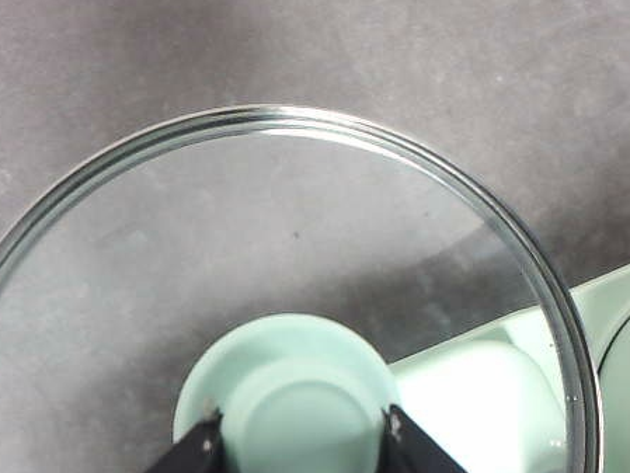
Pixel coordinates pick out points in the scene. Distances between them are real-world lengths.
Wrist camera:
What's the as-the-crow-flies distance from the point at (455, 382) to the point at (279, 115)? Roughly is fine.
15 cm or so.
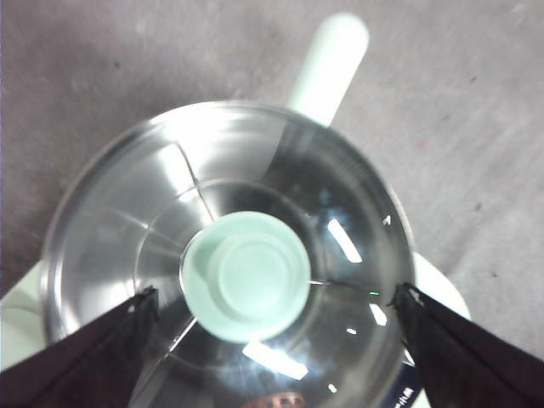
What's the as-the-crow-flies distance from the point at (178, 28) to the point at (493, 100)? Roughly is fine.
30 cm or so.
